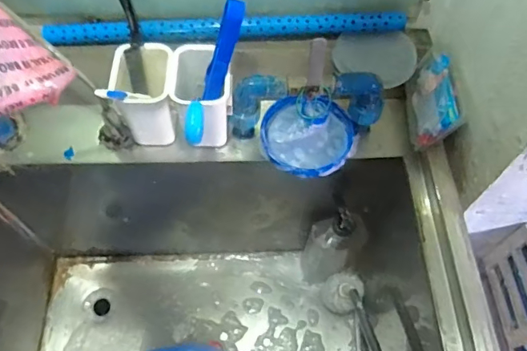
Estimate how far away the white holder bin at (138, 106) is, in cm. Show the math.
Edges: (145, 43), (148, 146)
Physical size ~ 13.5 cm
Apparent size = sqrt((148 - 145)**2 + (146 - 43)**2) = 103 px
Focal length ~ 470 px
Depth = focal length * physical size / apparent size = 470 * 13.5 / 103 = 61.6 cm
